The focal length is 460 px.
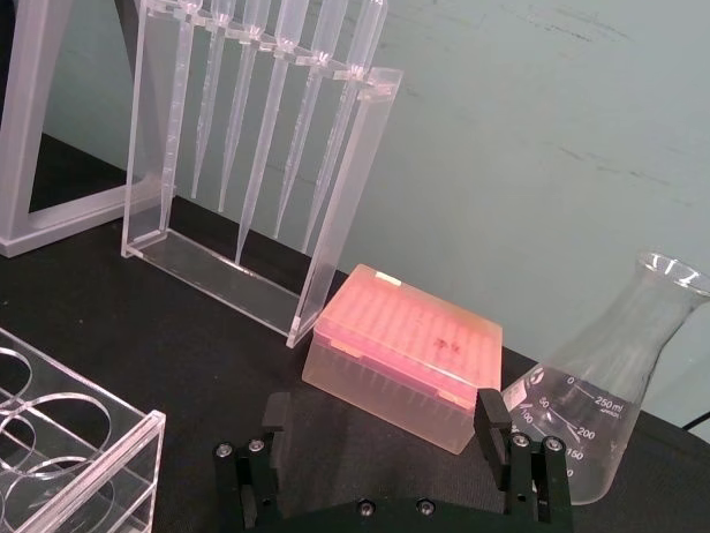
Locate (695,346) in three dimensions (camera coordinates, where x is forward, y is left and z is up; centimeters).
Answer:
(64.5, -48.4, -11.4)

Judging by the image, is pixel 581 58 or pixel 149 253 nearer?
pixel 149 253

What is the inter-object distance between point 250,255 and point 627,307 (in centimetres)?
28.4

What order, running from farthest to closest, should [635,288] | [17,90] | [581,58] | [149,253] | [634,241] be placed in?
[634,241] > [581,58] > [149,253] > [17,90] > [635,288]

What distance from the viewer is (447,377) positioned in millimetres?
260

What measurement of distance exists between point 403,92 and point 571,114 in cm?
21.4

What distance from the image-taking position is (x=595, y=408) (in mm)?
251

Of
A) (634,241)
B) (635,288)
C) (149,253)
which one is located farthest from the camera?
(634,241)

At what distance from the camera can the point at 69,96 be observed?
0.815 metres

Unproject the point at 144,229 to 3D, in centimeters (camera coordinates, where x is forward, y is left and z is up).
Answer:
(34.9, 16.3, 2.9)

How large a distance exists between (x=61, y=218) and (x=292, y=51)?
22.2 cm

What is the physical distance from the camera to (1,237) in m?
0.302

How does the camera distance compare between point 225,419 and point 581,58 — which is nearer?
point 225,419

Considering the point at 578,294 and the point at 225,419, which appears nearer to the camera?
the point at 225,419

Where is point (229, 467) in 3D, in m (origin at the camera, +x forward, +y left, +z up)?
(0.130, 0.036, -0.058)

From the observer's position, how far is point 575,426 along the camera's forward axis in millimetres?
254

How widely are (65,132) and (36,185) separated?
1.829 feet

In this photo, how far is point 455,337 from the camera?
11.61 inches

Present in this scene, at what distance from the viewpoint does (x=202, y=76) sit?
71.1 cm

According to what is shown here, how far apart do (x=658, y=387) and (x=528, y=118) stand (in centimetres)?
45.7

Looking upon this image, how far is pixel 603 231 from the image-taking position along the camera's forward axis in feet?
1.987

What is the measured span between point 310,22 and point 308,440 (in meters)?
0.570

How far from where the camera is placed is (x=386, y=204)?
686 millimetres
